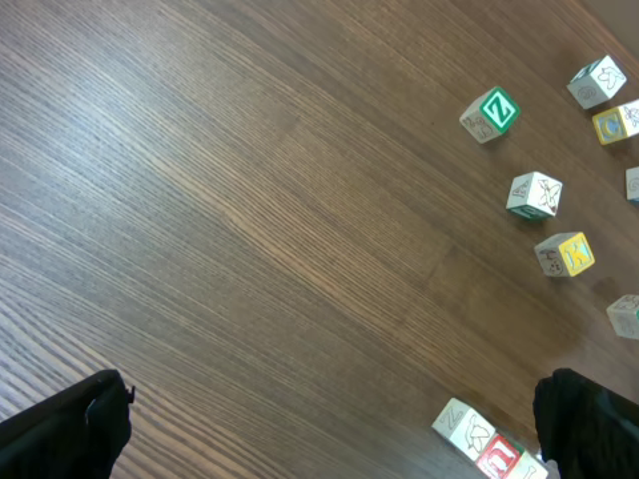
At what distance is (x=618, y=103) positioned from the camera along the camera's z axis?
415 mm

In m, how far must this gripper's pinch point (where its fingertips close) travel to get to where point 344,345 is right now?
0.24

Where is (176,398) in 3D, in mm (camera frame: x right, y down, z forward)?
(-100, 112, 306)

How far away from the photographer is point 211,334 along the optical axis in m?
0.31

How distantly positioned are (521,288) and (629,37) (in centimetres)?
28.8

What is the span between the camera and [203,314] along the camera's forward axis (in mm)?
314

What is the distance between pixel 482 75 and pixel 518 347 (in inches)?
9.64

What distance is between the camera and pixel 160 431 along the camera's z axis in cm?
30.3

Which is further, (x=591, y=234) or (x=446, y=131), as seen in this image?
(x=591, y=234)

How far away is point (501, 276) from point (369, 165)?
151mm

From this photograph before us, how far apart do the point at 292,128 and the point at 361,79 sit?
7.4 cm

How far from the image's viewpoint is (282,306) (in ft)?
1.07

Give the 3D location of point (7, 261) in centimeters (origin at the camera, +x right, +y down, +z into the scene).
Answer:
(-20.5, 1.4, 29.0)

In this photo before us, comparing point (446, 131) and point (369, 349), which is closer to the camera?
point (369, 349)

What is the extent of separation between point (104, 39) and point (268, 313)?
9.02 inches

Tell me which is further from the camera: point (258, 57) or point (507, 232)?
point (507, 232)

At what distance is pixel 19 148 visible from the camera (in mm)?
296

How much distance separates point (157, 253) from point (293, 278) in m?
0.10

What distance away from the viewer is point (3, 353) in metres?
0.29

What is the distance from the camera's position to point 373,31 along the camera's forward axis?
14.18 inches

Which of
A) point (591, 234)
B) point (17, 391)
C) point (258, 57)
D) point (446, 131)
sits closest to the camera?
point (17, 391)

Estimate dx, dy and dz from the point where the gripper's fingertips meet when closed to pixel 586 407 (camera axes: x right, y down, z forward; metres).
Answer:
(0.048, -0.002, -0.016)

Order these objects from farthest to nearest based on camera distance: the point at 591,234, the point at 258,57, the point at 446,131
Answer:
the point at 591,234, the point at 446,131, the point at 258,57

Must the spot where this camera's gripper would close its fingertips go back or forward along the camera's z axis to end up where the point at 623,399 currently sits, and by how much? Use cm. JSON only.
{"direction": "back", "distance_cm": 2.2}

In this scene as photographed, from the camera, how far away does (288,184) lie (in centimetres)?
33.4

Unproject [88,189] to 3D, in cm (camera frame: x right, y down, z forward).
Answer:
(-15.9, -3.4, 30.3)

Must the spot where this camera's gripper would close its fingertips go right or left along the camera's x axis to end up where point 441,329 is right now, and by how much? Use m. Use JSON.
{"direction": "right", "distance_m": 0.098}
